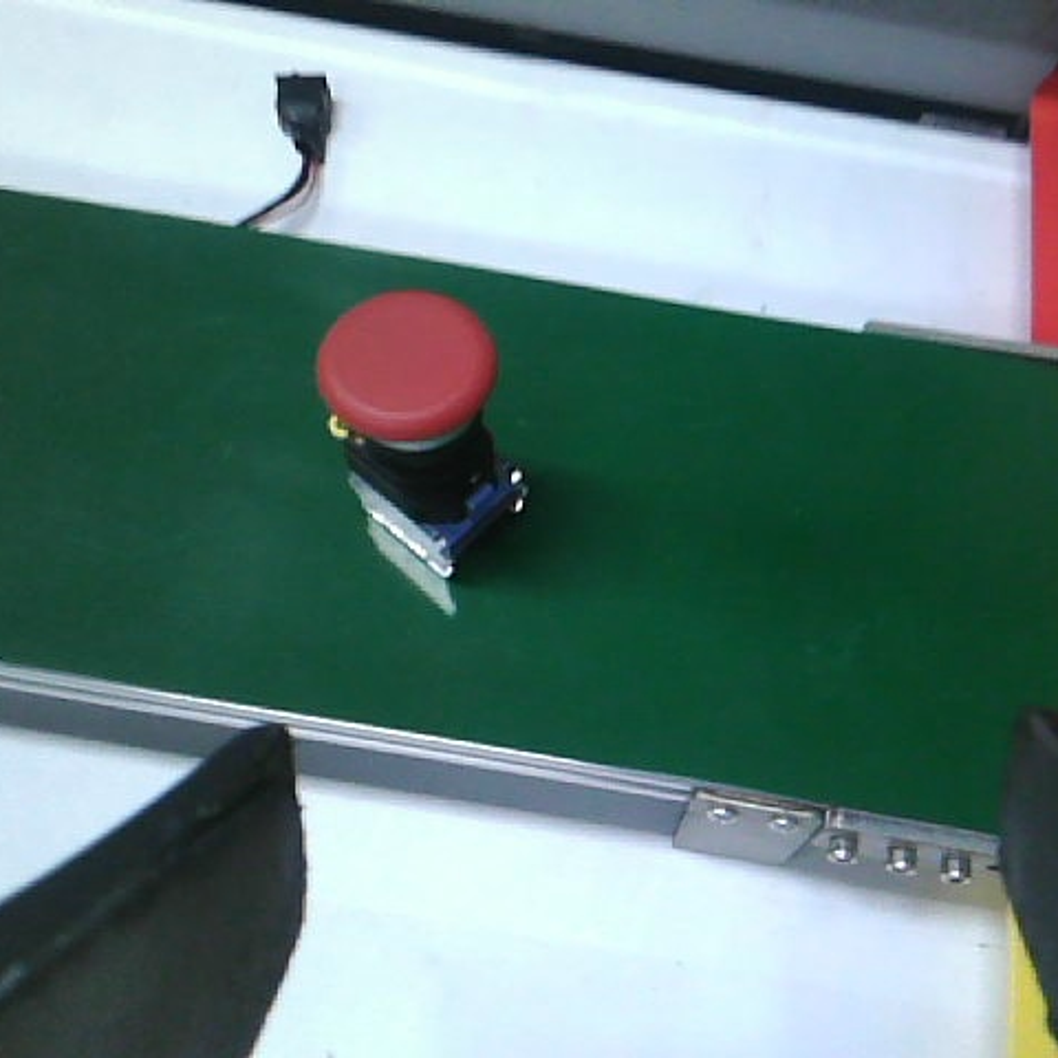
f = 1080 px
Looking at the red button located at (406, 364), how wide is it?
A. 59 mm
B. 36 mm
B.

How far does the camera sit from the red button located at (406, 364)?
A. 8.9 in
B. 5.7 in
A.

